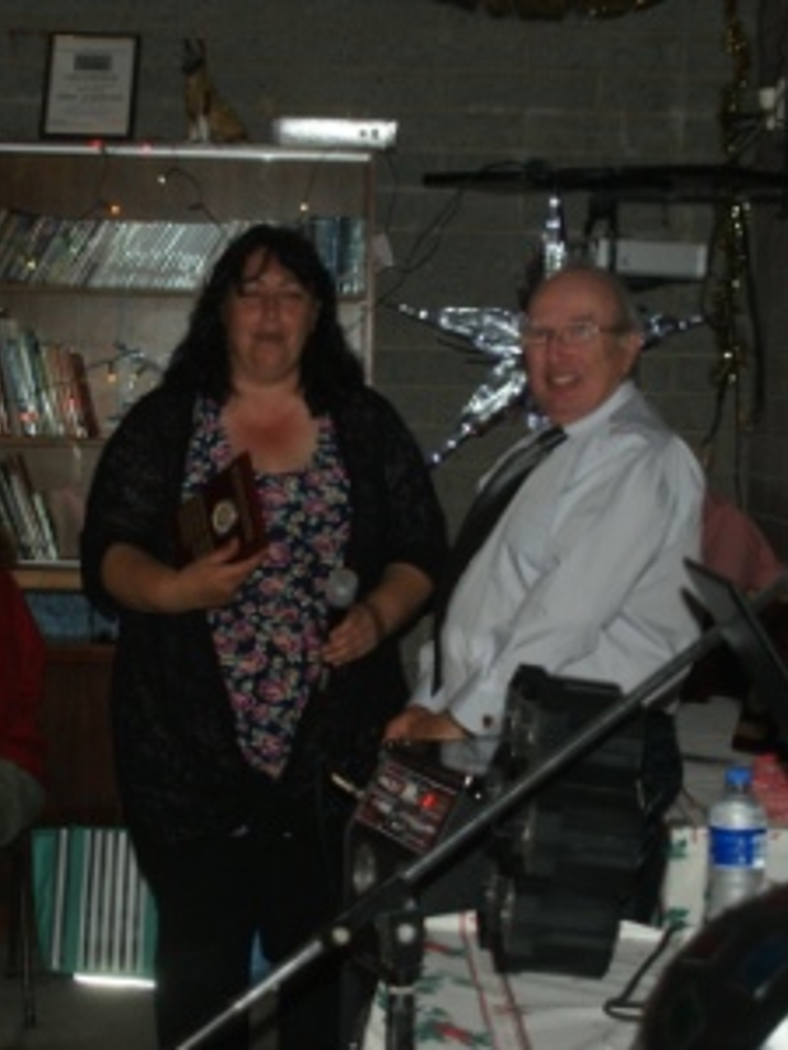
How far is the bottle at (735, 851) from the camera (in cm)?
308.7
